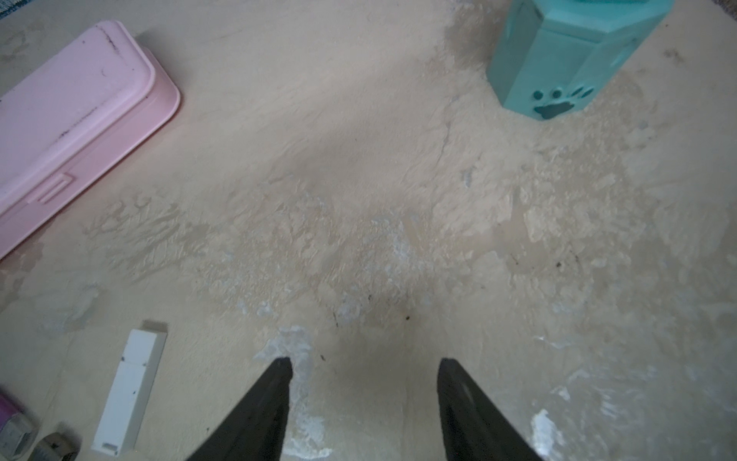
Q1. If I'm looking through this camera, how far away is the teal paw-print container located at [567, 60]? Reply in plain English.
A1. Relative to the camera, the teal paw-print container located at [567, 60] sits at a depth of 12.0 centimeters.

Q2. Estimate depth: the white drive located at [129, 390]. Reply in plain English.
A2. From where the picture was taken, the white drive located at [129, 390] is about 14.1 centimeters away.

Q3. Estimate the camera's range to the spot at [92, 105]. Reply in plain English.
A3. The depth of the spot at [92, 105] is 17.2 centimeters.

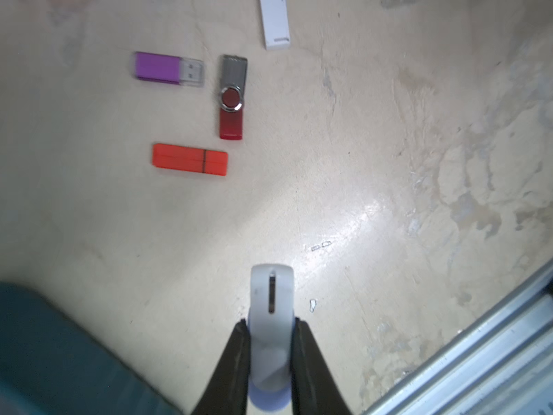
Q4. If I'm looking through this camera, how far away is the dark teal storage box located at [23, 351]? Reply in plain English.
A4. Relative to the camera, the dark teal storage box located at [23, 351] sits at a depth of 14.6 centimeters.

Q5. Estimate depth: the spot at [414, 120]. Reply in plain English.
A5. From where the picture was taken, the spot at [414, 120] is about 17.8 centimeters away.

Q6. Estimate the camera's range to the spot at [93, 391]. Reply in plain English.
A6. The depth of the spot at [93, 391] is 15.9 centimeters.

